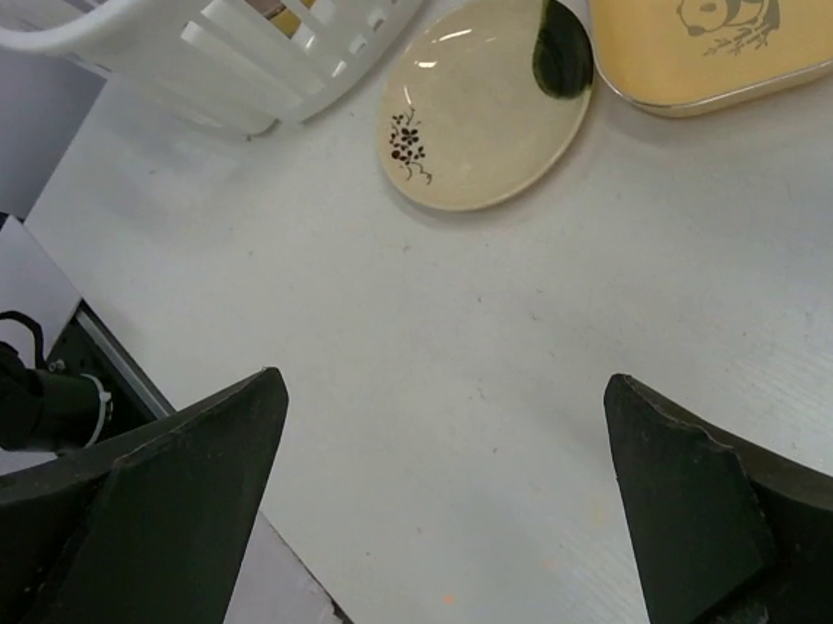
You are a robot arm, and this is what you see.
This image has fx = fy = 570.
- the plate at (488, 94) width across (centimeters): 15
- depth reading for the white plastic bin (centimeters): 31
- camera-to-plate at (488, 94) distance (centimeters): 37
